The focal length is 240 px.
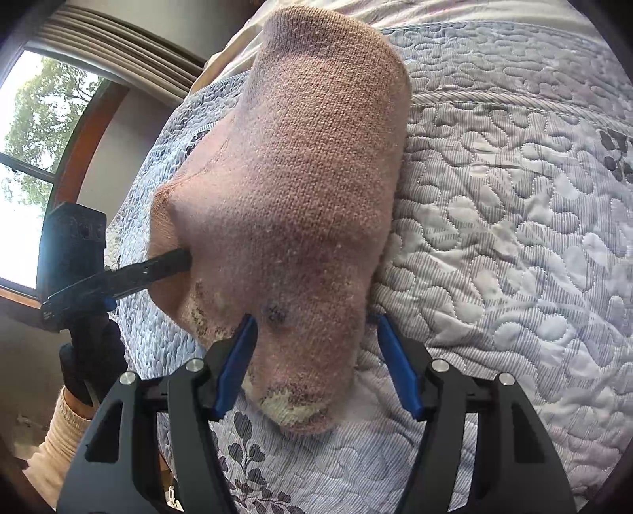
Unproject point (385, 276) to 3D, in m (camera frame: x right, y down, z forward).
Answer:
(0.045, 0.011, 0.158)

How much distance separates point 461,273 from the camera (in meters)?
0.129

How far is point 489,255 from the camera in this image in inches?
4.83

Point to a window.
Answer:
(23,129)

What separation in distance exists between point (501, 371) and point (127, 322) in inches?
22.97

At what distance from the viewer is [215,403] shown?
0.062 metres

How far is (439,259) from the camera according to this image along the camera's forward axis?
139mm

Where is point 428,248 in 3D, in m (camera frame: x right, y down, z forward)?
(0.072, -0.008, 0.146)

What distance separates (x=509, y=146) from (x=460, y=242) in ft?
0.305

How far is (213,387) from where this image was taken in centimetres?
6.9

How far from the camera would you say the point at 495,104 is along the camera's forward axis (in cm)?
13.6

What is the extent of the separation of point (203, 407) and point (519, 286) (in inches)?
6.39

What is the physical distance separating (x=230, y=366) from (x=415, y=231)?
137mm

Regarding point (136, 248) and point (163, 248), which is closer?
point (163, 248)

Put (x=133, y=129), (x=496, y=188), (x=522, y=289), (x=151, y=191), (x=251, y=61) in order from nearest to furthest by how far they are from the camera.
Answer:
(x=522, y=289)
(x=496, y=188)
(x=251, y=61)
(x=151, y=191)
(x=133, y=129)

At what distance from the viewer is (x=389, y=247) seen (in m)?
0.162

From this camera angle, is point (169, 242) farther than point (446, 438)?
Yes

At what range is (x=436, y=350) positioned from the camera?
12.7 centimetres
